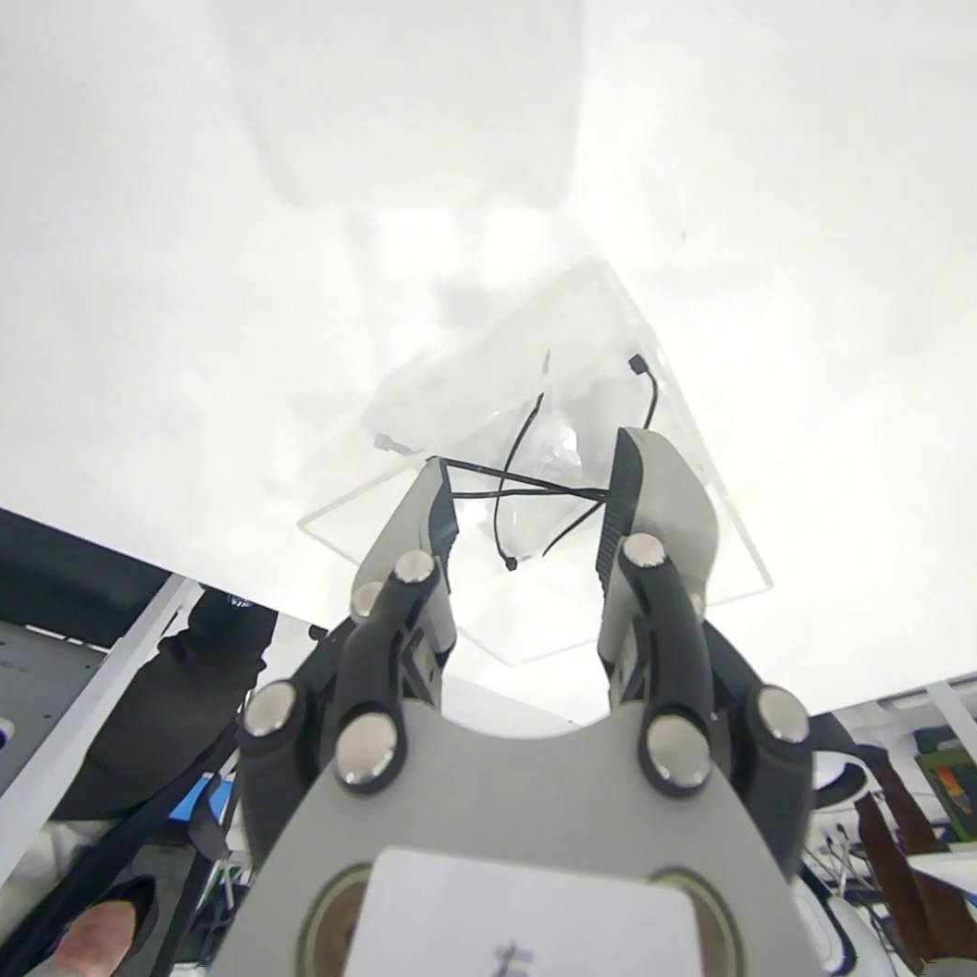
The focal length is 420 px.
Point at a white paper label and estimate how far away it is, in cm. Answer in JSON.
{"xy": [433, 914], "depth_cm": 4.3}
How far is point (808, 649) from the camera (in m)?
0.231
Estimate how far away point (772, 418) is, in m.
0.133
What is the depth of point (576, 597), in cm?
20.1
